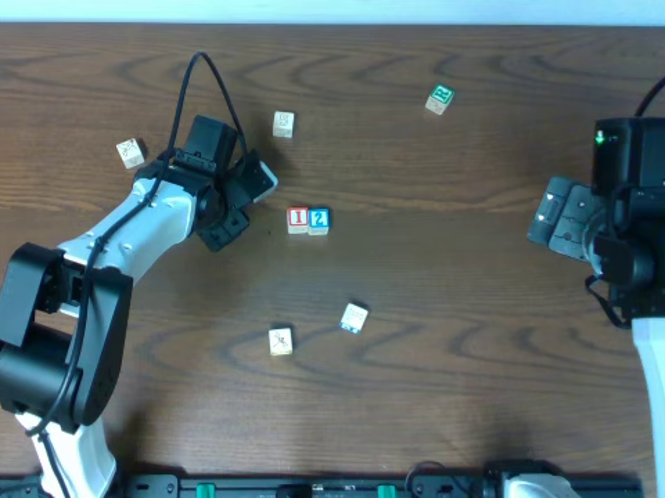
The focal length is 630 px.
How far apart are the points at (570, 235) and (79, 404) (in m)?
0.45
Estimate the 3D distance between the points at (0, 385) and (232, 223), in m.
0.41
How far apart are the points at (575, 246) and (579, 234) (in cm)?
1.2
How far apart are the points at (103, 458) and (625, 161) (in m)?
0.56
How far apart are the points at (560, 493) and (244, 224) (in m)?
0.47
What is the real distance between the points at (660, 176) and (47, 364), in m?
0.47
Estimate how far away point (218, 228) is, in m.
0.84
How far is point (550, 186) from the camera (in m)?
0.60
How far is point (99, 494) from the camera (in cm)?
66.3
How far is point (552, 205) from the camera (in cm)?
60.3
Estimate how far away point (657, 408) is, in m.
0.42
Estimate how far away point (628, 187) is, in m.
0.46
